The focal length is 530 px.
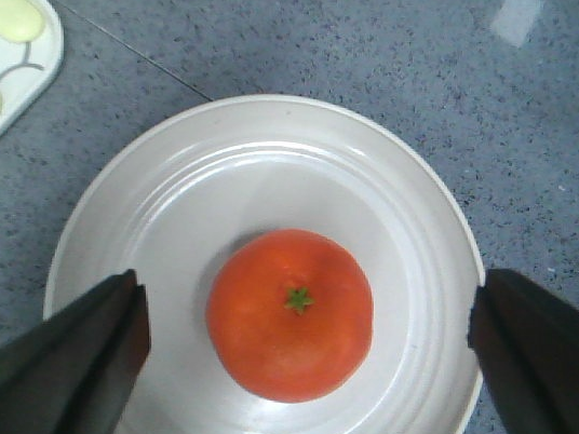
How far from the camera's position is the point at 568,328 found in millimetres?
81

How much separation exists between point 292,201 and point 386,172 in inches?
2.04

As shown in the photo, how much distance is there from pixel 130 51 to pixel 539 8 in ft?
0.824

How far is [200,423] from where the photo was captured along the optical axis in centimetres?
25.2

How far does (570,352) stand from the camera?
7.8 centimetres

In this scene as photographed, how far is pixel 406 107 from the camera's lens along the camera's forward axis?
30.0cm

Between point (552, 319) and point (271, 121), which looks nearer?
point (552, 319)

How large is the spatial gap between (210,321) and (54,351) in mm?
146

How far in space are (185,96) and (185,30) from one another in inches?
1.53

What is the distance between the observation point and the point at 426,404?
0.262 meters

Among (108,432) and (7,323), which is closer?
(108,432)

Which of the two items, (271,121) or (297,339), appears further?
(271,121)

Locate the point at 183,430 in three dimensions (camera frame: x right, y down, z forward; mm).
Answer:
(-48, 96, 251)

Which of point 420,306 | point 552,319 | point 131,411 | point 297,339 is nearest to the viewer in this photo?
point 552,319

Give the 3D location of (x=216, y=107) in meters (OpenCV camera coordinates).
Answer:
(-0.035, -0.053, 0.253)

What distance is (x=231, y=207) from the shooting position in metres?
0.274

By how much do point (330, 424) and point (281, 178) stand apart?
0.123 m

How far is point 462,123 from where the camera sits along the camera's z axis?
30.2 centimetres

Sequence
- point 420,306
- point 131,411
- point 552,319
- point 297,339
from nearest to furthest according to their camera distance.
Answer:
point 552,319
point 297,339
point 131,411
point 420,306

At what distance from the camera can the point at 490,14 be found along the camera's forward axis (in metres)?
0.319

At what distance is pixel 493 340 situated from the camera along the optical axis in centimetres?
10.1

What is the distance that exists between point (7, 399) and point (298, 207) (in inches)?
8.50

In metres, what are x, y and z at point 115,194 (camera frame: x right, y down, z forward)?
(-0.081, -0.011, 0.252)
